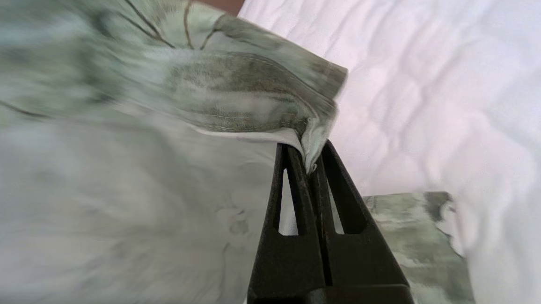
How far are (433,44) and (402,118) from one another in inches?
3.36

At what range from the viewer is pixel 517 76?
25.1 centimetres

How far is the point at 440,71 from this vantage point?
0.307 meters

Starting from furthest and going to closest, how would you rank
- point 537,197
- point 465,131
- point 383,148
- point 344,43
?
1. point 344,43
2. point 383,148
3. point 465,131
4. point 537,197

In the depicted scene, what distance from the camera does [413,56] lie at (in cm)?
33.6

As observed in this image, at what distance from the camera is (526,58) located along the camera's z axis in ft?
0.815

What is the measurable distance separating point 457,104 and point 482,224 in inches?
4.53

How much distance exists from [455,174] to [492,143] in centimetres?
4.1

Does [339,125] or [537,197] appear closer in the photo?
[537,197]

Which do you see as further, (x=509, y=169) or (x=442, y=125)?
(x=442, y=125)

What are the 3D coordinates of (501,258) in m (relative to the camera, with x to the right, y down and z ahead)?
(0.190, 0.087, 0.238)

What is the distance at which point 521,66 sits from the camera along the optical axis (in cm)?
25.1

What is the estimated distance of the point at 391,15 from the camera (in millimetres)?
370

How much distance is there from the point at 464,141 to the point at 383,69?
0.447ft

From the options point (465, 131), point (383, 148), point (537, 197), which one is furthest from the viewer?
point (383, 148)

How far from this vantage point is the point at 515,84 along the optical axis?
0.252 m

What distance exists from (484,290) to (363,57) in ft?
0.959

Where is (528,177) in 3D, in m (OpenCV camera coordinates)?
(0.209, 0.020, 0.235)

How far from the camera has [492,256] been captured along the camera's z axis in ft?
0.798

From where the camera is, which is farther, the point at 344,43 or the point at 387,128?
the point at 344,43

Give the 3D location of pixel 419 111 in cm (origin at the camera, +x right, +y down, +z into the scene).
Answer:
(16.0, -4.4, 31.9)

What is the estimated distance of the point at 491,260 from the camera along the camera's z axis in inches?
9.58

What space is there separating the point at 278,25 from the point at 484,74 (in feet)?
1.281
